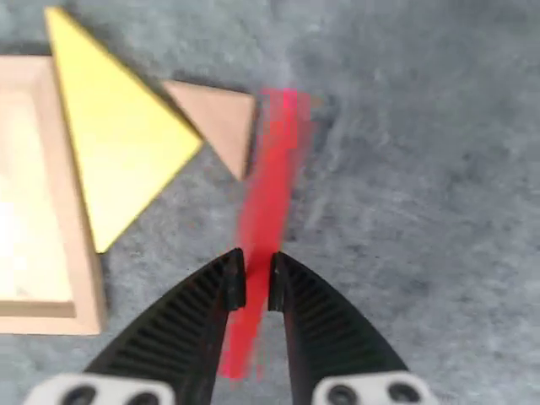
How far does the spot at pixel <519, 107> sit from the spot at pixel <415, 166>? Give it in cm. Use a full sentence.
The vector from the spot at pixel <415, 166> to the spot at pixel <519, 107> has a length of 4.6 cm.

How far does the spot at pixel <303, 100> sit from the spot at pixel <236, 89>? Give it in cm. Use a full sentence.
The vector from the spot at pixel <236, 89> to the spot at pixel <303, 100> has a length of 2.7 cm.

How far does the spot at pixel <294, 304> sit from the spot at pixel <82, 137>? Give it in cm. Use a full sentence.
The vector from the spot at pixel <82, 137> to the spot at pixel <294, 304> has a length of 11.0 cm.

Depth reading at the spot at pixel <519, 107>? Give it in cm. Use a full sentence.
The spot at pixel <519, 107> has a depth from the camera of 15.4 cm.

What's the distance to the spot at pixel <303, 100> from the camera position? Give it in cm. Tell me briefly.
The depth of the spot at pixel <303, 100> is 15.3 cm.

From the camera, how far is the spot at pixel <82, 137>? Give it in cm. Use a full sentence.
By my estimate, the spot at pixel <82, 137> is 15.3 cm from the camera.

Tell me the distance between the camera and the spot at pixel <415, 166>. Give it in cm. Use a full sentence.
The spot at pixel <415, 166> is at a depth of 16.2 cm.

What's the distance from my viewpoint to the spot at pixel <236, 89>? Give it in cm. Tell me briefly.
The spot at pixel <236, 89> sits 15.1 cm from the camera.

